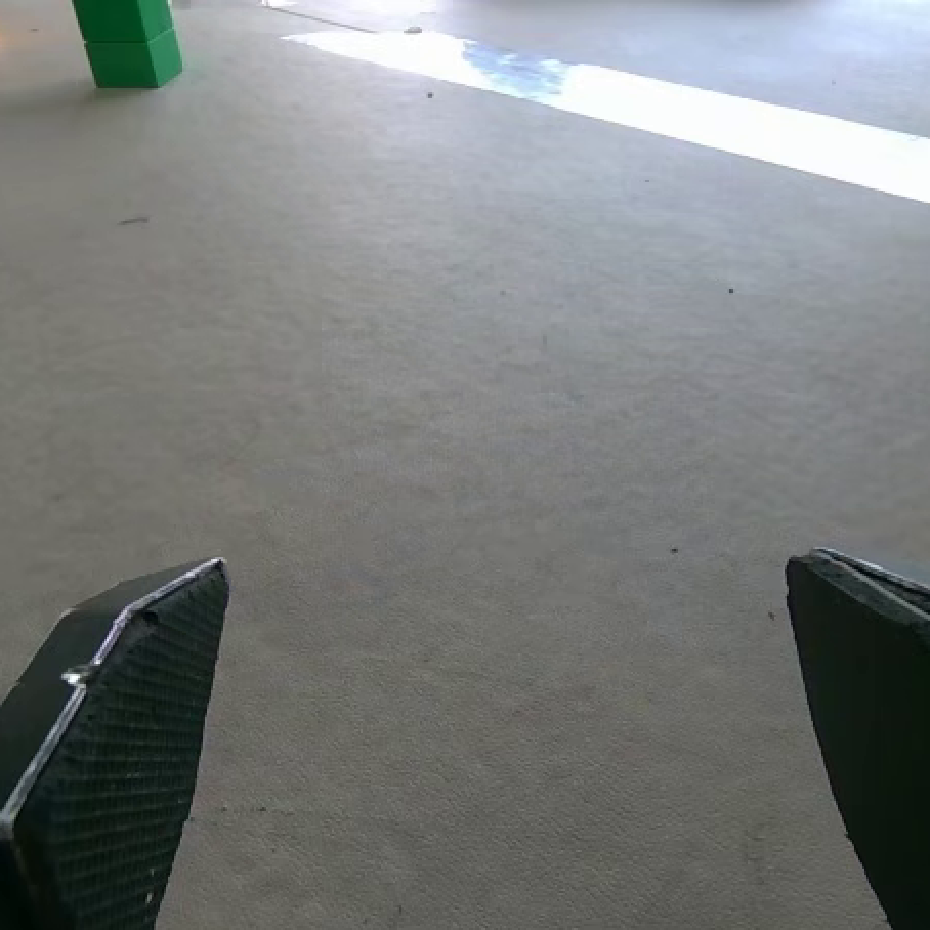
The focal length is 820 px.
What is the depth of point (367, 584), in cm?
15.3
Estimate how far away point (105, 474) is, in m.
0.178
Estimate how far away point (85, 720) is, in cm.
6.6
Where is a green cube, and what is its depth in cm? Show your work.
Pixel: (121, 62)
Endpoints: (93, 69), (180, 55)
Span in the image = sqrt((180 - 93)^2 + (69 - 55)^2) = 88 px
Physical span ≈ 3.9 cm
Depth = focal length * physical span / span in the image = 820 * 3.9 / 88 = 36.3 cm
